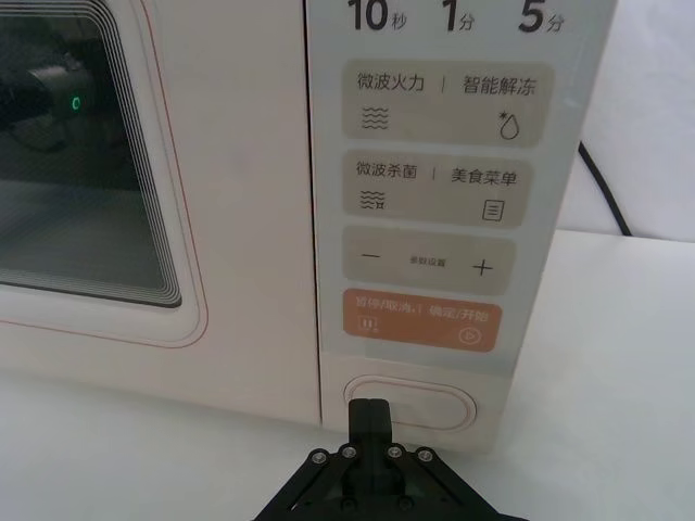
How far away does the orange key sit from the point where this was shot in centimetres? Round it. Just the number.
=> 16
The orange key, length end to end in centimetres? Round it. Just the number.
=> 6
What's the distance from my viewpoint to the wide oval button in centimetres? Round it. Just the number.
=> 19
